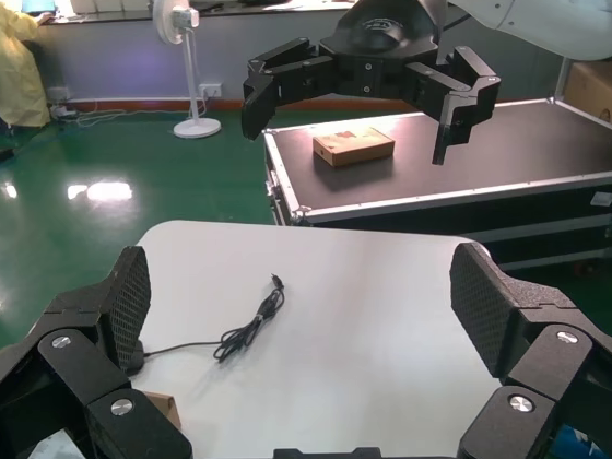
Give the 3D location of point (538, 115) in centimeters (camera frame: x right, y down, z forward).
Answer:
(94.4, -46.6, 201.9)

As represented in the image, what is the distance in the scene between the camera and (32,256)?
1.98 m

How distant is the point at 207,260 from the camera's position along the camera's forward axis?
761 mm

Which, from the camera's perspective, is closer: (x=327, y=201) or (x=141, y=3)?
(x=327, y=201)

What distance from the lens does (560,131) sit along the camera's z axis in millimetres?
1851

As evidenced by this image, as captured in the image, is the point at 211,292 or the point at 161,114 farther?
the point at 161,114

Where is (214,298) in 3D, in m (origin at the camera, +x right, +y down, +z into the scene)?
(-0.134, 0.101, 0.683)

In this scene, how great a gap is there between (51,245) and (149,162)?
92.5 centimetres

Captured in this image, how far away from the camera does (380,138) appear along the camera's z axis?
67.48 inches

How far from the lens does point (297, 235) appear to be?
840mm

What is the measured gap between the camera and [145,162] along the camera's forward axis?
110.78 inches

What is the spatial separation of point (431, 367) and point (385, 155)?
3.778ft

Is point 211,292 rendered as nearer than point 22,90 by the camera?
Yes

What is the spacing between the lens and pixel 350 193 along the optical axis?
1426mm

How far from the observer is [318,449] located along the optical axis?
49.4cm

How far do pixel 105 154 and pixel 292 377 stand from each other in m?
2.72

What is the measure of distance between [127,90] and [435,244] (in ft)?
10.62

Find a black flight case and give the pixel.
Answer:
(483,169)
